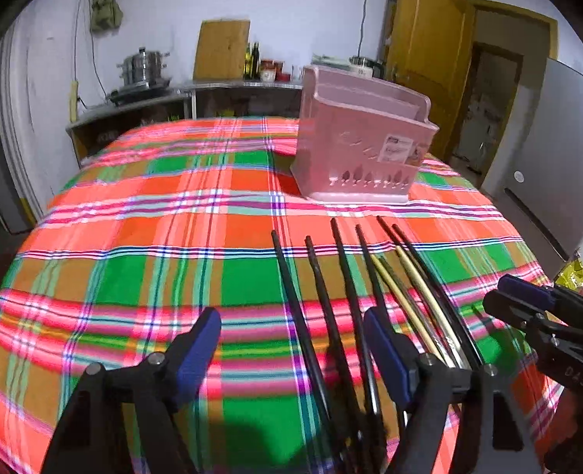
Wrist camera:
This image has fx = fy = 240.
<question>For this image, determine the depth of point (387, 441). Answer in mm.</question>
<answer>about 91 millimetres</answer>
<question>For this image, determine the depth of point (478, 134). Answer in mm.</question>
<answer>about 2627 millimetres</answer>
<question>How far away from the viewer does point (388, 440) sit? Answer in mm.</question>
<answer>about 92 millimetres</answer>
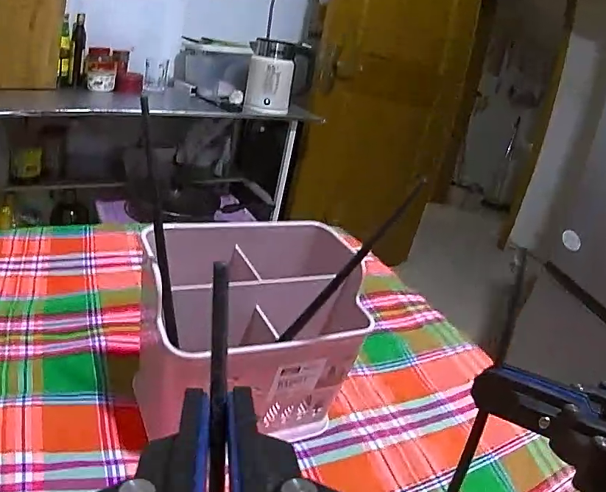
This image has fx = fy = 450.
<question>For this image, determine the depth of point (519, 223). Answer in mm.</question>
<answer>about 2981 millimetres</answer>
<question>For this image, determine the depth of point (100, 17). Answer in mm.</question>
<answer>about 1339 millimetres</answer>
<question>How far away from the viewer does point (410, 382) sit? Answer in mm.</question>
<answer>about 430 millimetres</answer>
